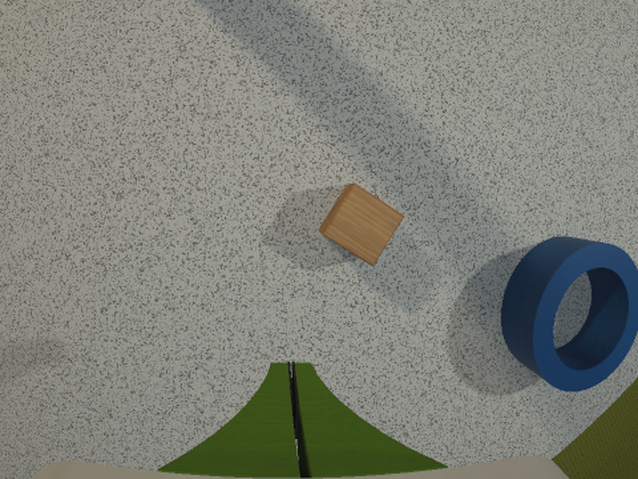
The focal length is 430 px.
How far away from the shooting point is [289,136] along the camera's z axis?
280 millimetres

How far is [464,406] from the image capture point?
313 millimetres

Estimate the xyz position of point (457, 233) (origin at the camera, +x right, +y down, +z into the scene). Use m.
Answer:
(0.099, -0.004, 0.297)

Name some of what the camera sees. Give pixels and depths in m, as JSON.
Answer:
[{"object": "block", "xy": [360, 224], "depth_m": 0.254}]

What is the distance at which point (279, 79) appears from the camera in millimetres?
276

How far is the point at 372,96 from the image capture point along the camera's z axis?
282 millimetres

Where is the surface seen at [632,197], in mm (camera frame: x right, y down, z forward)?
(276, -36, 309)

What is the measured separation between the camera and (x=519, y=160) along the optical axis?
0.296 meters

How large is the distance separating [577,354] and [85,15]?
460mm

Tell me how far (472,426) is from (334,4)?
0.340m

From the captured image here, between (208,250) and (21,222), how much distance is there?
5.88 inches

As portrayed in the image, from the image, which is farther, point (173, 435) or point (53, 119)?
point (173, 435)

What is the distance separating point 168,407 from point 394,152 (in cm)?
24.8

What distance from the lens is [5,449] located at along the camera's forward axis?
11.23 inches

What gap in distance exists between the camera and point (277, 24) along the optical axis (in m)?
0.271

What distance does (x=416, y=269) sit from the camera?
0.297 m
